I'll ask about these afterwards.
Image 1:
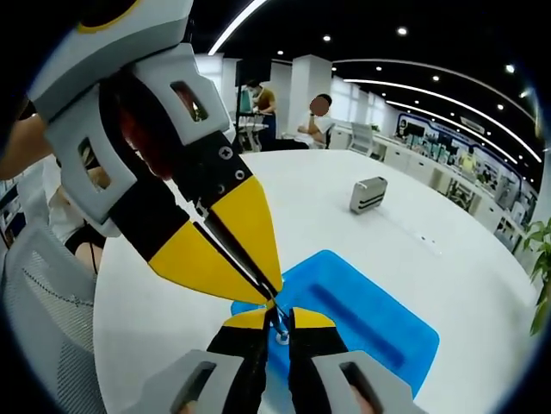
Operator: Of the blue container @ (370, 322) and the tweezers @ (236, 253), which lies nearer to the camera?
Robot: the tweezers
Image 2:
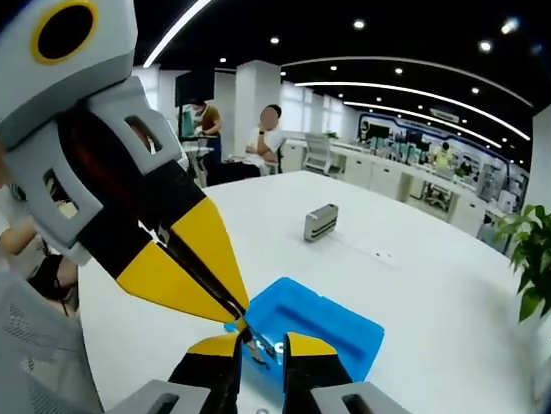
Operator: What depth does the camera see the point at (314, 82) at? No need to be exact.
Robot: approx. 446 centimetres
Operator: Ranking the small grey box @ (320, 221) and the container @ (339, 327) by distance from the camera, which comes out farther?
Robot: the small grey box
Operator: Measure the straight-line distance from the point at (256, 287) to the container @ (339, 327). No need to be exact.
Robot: approx. 16 centimetres
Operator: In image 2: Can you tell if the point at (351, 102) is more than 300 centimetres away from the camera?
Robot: yes
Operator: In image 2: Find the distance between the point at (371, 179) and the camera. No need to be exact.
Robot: approx. 235 centimetres
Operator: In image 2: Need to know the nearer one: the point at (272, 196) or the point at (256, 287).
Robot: the point at (256, 287)
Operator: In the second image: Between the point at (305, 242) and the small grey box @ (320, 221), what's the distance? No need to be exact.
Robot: approx. 6 centimetres
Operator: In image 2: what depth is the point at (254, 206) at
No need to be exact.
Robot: approx. 68 centimetres
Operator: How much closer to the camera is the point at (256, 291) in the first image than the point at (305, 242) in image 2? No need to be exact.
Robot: 43 centimetres
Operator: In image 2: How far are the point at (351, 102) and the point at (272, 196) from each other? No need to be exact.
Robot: approx. 603 centimetres
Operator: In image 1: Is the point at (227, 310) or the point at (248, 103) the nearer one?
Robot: the point at (227, 310)
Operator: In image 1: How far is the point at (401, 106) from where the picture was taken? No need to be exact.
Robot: approx. 407 centimetres
